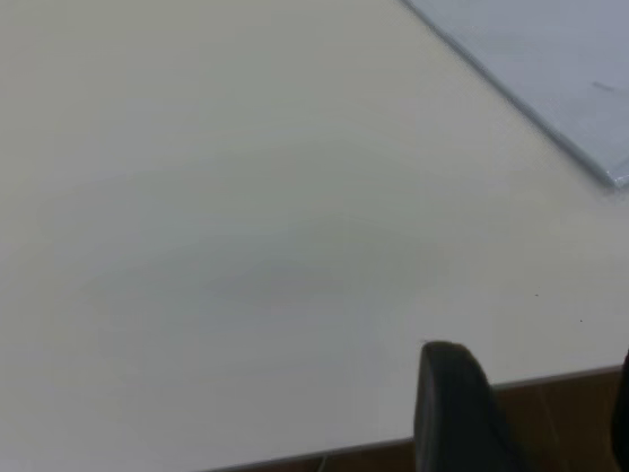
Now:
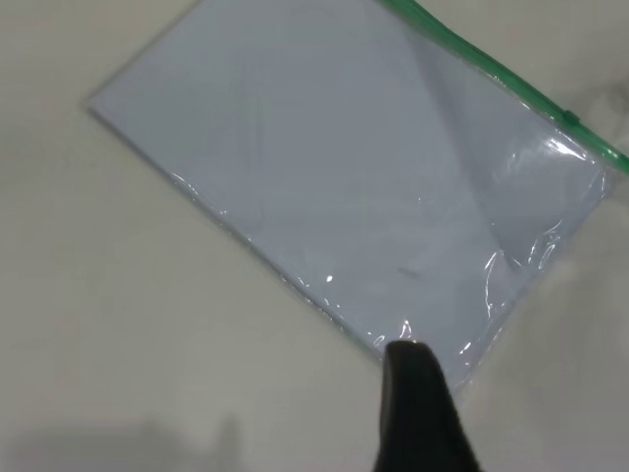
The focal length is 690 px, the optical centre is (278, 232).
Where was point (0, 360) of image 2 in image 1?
[260, 101]
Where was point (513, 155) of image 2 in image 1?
out of view
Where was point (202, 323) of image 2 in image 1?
[411, 100]
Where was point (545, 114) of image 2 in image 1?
out of view
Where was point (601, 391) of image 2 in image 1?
out of view
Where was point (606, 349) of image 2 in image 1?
out of view
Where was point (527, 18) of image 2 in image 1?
out of view
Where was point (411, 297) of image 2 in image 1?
[601, 103]
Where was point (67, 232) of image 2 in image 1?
[321, 29]
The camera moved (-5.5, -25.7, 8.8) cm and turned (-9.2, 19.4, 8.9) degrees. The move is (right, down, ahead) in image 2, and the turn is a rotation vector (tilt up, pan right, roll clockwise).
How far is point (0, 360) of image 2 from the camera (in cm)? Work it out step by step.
Same point in image 1: (260, 101)
Lens distortion: small
Without the rotation = (260, 101) rotated by (9.2, -19.4, -8.9) degrees = (-25, -10)
Disparity in y = -10 − 360 = -370 px
Pixels from centre = -10 − 232 = -242 px
Depth = (focal length × move down − pixels from centre × move ahead) ÷ disparity = (690 × (-25.7) − (-242) × 8.8) ÷ (-370) = (-17733 − (-2129.6)) ÷ (-370) = -15603.4 ÷ (-370) = 42.2 cm
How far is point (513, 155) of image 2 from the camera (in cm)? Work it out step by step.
Same point in image 1: out of view, so can't triangulate
Depth ≈ 51.7 cm
